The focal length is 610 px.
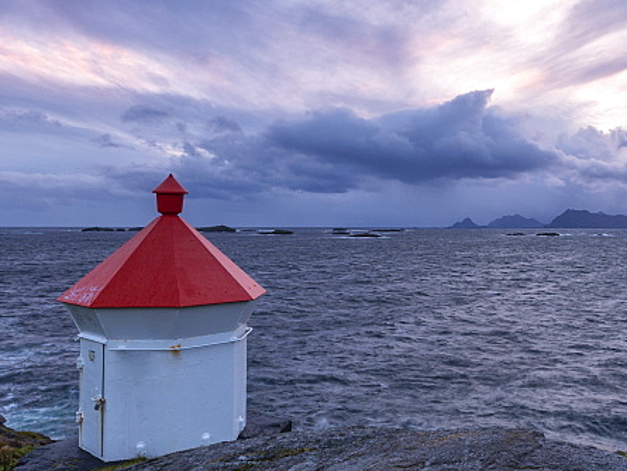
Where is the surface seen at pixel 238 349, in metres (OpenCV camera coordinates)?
(-1.55, 2.60, 14.64)

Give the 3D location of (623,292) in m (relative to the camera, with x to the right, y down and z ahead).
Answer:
(34.40, 6.59, 63.26)

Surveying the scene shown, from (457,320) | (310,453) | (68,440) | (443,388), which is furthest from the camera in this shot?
(457,320)

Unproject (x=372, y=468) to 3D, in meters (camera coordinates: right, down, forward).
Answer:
(1.10, 4.03, 10.74)

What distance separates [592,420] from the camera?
23.4 m

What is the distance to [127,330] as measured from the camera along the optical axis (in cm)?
1373

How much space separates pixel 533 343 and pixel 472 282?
37.9m

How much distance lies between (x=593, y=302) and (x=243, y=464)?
171 feet

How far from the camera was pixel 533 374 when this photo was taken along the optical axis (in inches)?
1216

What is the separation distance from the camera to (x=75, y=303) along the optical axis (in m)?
14.0

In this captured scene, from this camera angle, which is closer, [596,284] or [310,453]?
[310,453]

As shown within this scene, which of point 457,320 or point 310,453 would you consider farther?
point 457,320

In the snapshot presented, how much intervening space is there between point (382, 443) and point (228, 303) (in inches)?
175

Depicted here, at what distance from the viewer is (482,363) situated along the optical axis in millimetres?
33797

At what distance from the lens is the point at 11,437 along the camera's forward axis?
79.7 ft

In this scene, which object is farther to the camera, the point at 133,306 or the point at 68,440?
the point at 68,440

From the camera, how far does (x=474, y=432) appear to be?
12206 mm

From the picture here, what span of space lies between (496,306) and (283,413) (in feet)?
110

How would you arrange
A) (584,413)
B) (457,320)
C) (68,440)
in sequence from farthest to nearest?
(457,320), (584,413), (68,440)

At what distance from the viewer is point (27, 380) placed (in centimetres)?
3466

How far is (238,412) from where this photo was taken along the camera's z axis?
14852mm

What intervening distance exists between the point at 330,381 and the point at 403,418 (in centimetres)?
690

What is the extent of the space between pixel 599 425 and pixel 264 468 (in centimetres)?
1654
